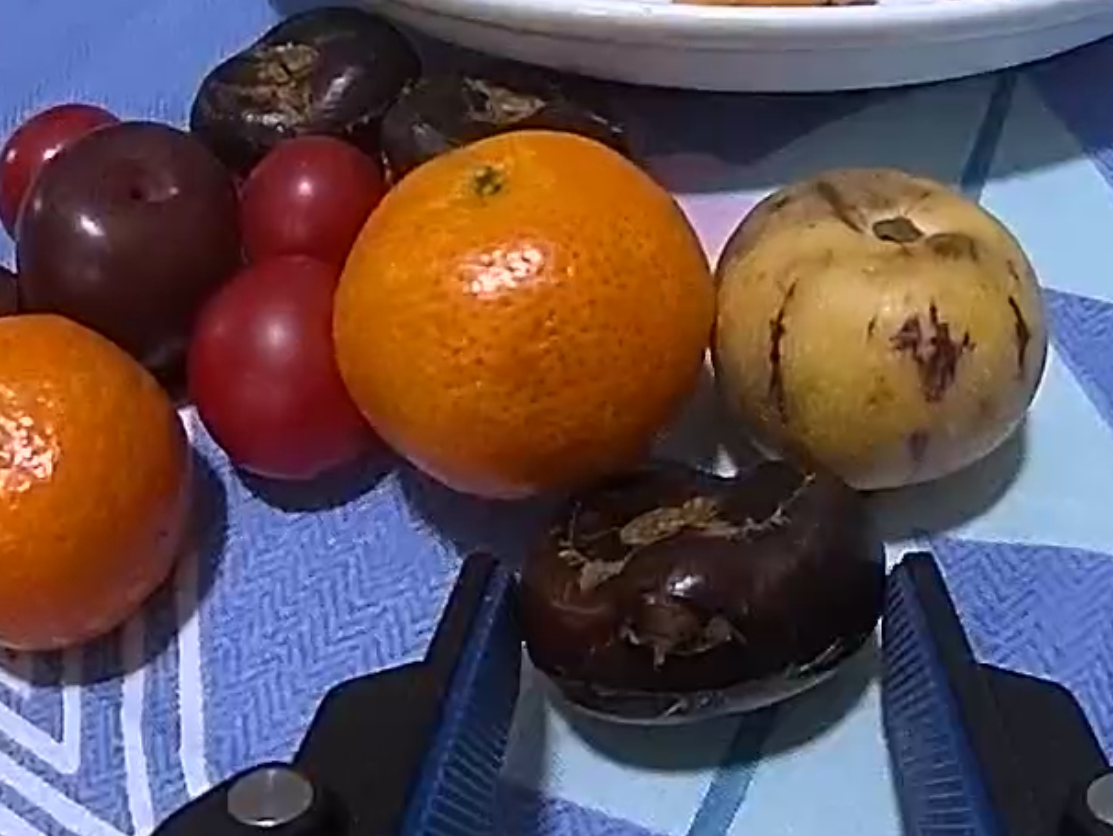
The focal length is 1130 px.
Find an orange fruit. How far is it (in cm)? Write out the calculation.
Pixel: (518, 318)
Opposite edges: (412, 461), (633, 166)
Span in the image = √((633 - 412)² + (461 - 166)²) = 369 px
Physical span ≈ 4.4 cm
Depth = focal length · physical span / span in the image = 1130 · 4.4 / 369 = 13.5 cm
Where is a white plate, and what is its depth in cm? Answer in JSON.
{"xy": [621, 28], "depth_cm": 16.8}
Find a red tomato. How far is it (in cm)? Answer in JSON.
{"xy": [263, 384], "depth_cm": 14.3}
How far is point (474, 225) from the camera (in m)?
0.126
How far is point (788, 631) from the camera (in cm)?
11.4
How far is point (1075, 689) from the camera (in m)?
0.129
